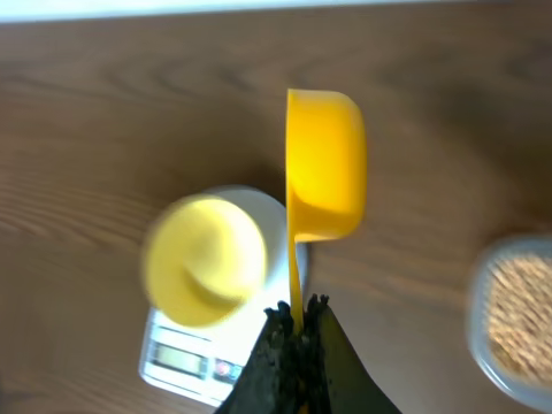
pixel (104, 120) camera range (centimeters): 53.5
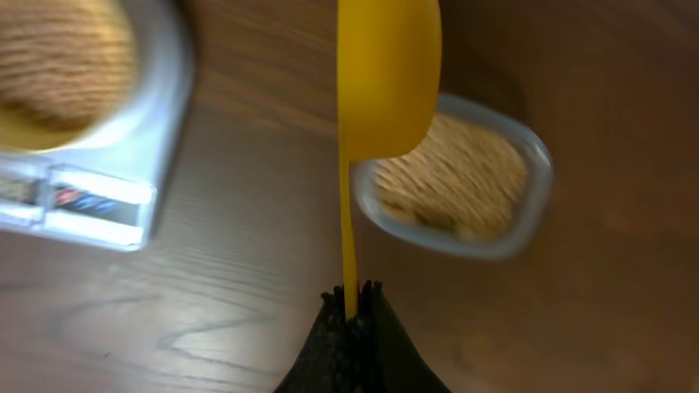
pixel (161, 228) camera range (centimeters): 31.7
